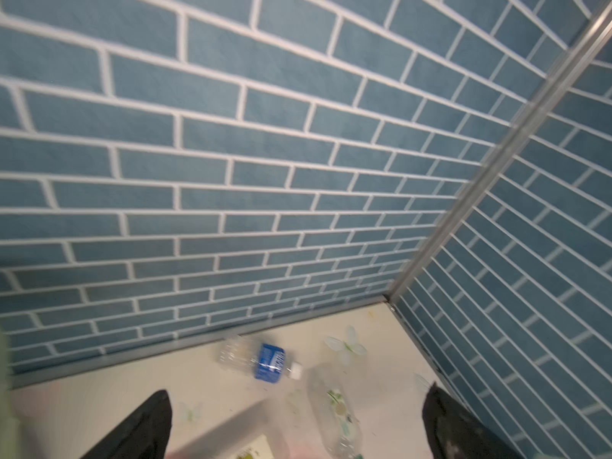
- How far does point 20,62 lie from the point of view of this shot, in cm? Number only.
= 21.0
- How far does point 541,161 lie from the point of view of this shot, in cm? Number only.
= 55.7
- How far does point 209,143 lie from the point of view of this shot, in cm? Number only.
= 31.4
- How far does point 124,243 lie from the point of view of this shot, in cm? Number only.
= 34.1
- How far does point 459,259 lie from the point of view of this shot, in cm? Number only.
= 68.9
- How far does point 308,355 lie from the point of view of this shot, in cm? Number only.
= 57.7
